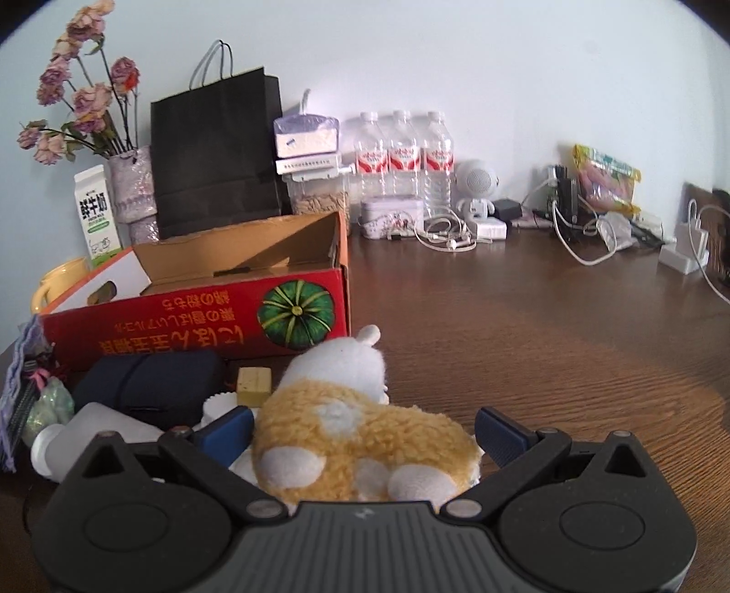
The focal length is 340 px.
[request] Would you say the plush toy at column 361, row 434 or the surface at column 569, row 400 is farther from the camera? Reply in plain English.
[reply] The surface at column 569, row 400, I'd say.
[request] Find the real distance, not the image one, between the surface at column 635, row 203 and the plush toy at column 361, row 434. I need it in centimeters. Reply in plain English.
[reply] Straight line: 90.3 centimetres.
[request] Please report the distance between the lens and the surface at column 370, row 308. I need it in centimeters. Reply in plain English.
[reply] Somewhere near 33.7 centimetres.
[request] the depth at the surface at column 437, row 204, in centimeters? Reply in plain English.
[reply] 61.5 centimetres or so.
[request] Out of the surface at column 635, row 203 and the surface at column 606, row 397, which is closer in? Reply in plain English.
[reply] The surface at column 606, row 397.
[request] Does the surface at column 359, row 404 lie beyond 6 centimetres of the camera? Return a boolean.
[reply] True
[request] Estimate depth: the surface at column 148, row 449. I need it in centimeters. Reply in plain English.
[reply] Its depth is about 7.5 centimetres.
